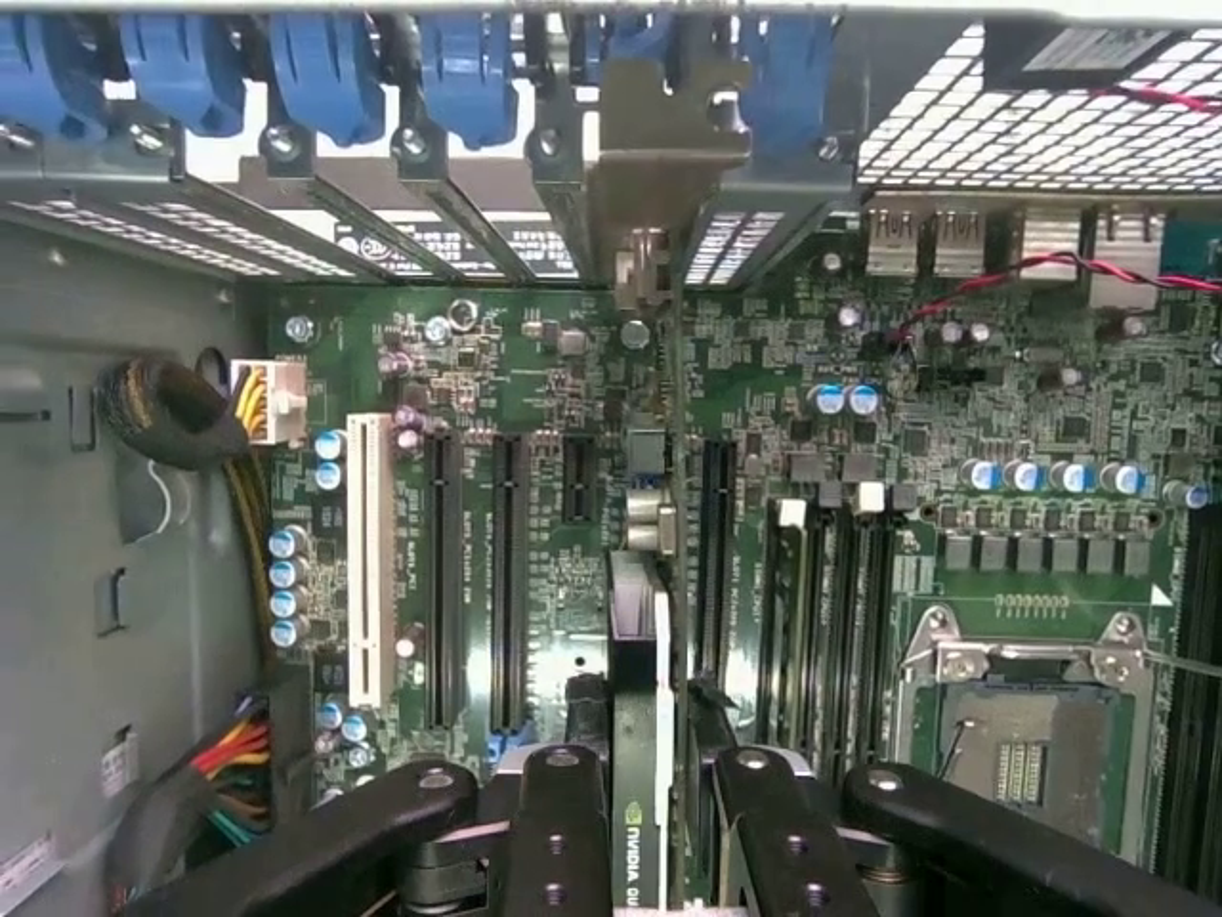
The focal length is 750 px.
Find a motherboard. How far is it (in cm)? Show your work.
Location: (936, 526)
Edges: (274, 503), (1184, 573)
Apparent size = √((1184 - 274)² + (573 - 503)²) = 913 px
Physical size ≈ 27.4 cm
Depth = focal length · physical size / apparent size = 750 · 27.4 / 913 = 22.5 cm
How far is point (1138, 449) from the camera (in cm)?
21.8
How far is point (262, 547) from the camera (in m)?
0.227
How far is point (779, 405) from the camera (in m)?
0.221
